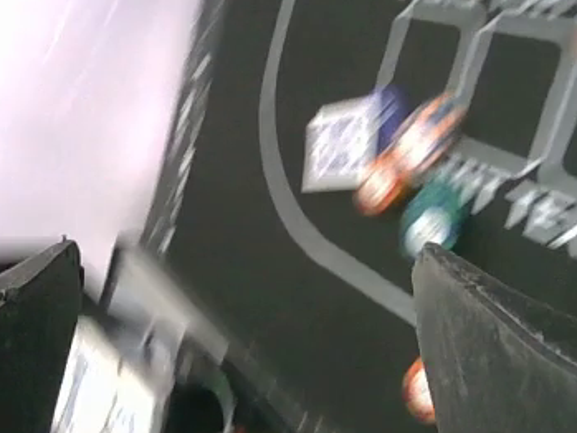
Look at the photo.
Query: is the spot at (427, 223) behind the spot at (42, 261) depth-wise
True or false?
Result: True
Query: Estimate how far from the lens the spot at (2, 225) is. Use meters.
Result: Roughly 0.780 m
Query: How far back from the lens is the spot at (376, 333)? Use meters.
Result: Roughly 0.520 m
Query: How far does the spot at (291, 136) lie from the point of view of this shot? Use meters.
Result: Roughly 0.608 m
